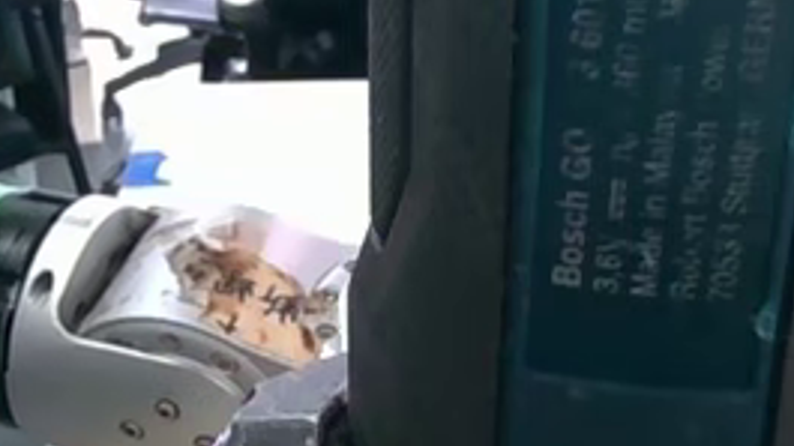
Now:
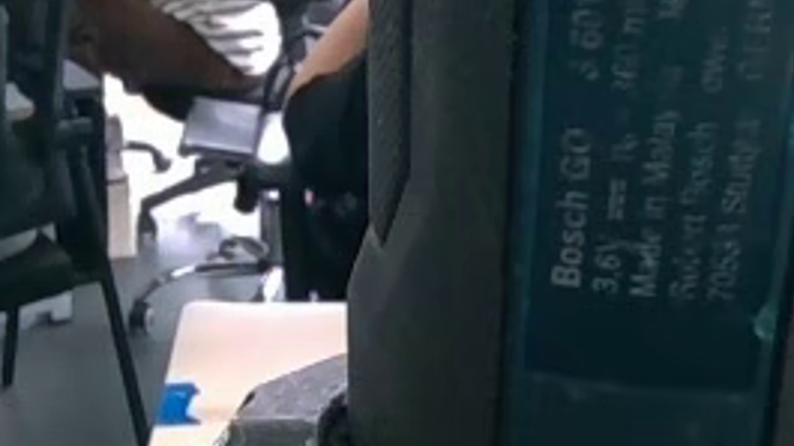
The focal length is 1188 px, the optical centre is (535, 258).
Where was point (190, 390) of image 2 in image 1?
[156, 150]
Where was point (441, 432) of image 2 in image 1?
on the gripper
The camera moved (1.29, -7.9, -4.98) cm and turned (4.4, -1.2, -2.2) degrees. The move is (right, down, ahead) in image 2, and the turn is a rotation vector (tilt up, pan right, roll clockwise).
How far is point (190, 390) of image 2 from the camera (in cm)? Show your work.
Same point in image 1: (156, 150)
Lens distortion: small
With the camera's turn undone = (156, 150) rotated by (-4.4, 1.2, 2.2) degrees = (187, 228)
Parallax in y = 228 − 390 = -162 px
Pixels from centre = 228 − 258 = -30 px
Depth = (focal length × move down − pixels from centre × move ahead) / parallax = (1188 × (-7.9) − (-30) × (-4.98)) / (-162) = (-9385.2 − 149.4) / (-162) = -9534.6 / (-162) = 58.9 cm
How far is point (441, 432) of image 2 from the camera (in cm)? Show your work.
Same point in image 1: it moves with the camera, so can't triangulate
Estimated depth ≈ 6.8 cm
